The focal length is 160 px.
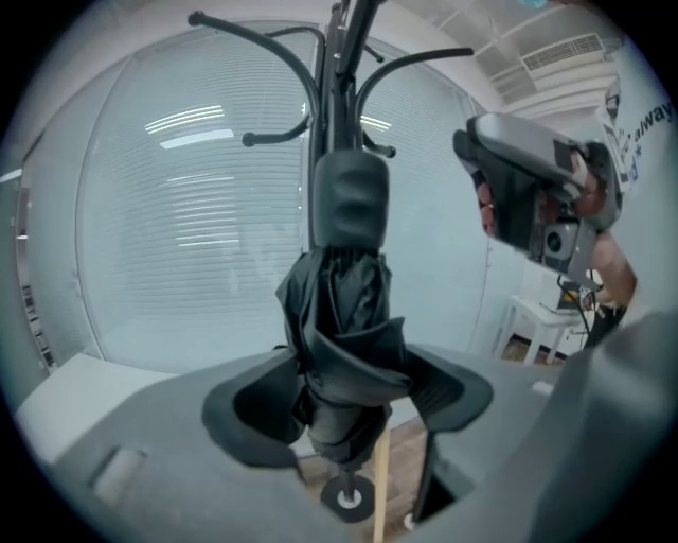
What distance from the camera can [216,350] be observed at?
22.42 inches

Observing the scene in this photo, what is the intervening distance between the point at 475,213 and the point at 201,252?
1652 millimetres

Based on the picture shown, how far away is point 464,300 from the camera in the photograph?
1061 mm

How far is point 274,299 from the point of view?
617 millimetres

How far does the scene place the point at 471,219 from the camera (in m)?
0.957

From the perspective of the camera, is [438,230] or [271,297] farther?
[438,230]

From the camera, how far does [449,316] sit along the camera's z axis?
1.031 m

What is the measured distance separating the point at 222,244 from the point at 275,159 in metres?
0.388

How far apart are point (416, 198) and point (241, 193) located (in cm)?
82.1

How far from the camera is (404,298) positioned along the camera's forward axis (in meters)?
0.836

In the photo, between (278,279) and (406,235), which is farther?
(406,235)

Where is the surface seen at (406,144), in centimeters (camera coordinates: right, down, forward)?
(33.4, -67.6, 69.2)

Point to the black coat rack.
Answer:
(336,86)

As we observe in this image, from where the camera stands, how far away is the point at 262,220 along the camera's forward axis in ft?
1.828

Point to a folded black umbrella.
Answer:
[345,319]

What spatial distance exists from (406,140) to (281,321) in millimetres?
1103

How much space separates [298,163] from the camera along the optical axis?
1.811ft

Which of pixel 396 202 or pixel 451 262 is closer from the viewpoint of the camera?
pixel 396 202

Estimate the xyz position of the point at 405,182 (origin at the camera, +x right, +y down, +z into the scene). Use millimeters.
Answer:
(313, -449, 725)
